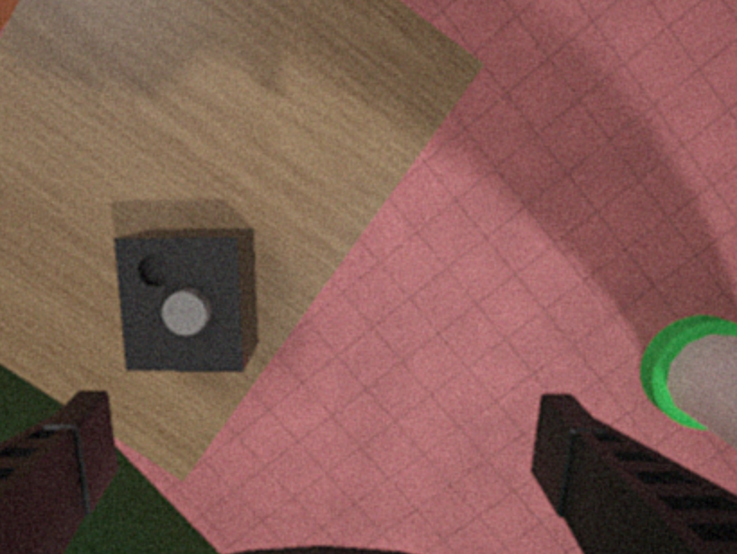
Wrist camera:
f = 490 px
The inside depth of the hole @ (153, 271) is 0.011 metres.
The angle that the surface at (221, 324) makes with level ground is 0 degrees.
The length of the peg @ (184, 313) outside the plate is 0.013 metres.
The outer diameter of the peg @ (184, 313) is 0.030 metres.
